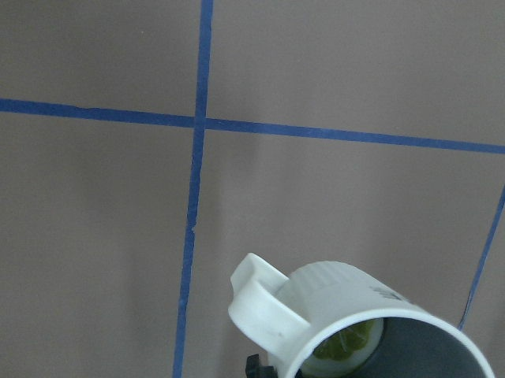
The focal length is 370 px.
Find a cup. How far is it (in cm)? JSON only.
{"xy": [327, 322], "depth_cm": 14.2}
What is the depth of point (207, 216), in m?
0.36
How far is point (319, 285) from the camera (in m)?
0.17
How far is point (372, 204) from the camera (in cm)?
40.8
